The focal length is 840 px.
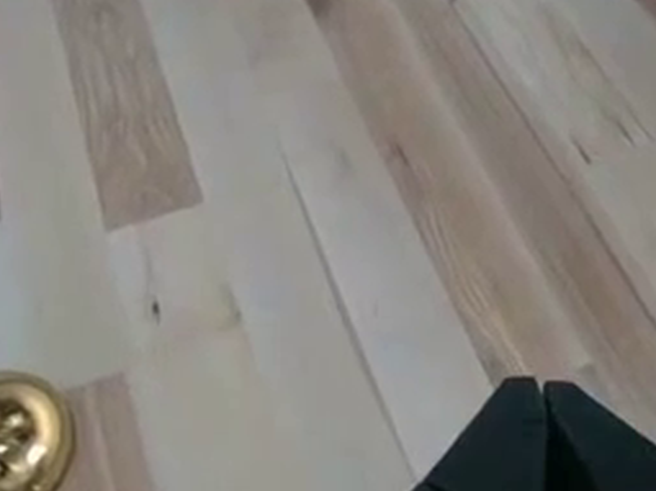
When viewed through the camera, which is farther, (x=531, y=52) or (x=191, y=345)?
(x=531, y=52)

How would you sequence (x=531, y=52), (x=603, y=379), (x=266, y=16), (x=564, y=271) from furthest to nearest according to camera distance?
(x=266, y=16) → (x=531, y=52) → (x=564, y=271) → (x=603, y=379)

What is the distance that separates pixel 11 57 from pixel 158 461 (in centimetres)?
26.2

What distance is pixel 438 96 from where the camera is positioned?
44.1 cm

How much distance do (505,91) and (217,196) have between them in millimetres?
158

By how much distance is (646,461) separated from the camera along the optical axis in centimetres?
7.4

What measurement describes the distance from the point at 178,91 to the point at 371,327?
181mm

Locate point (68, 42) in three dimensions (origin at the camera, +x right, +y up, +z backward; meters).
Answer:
(-0.140, 0.112, -0.494)

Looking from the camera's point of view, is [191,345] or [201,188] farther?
[201,188]

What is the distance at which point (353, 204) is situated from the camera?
0.406 metres

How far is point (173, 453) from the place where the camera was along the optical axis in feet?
1.120

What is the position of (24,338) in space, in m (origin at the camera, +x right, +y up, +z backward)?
(-0.128, -0.040, -0.385)

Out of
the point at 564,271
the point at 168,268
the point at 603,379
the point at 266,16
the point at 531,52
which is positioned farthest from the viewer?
the point at 266,16

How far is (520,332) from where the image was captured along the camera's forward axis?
35.1cm

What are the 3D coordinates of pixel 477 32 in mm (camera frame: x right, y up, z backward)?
(84, 119, -466)

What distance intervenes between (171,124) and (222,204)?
0.201 ft

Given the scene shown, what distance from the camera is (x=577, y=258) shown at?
1.219ft

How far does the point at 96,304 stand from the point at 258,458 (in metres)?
0.109

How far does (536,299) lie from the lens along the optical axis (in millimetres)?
360

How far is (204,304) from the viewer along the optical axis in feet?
1.257

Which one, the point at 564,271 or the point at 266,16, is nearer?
the point at 564,271

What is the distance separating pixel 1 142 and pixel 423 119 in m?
0.213

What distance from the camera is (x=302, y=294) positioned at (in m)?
0.380
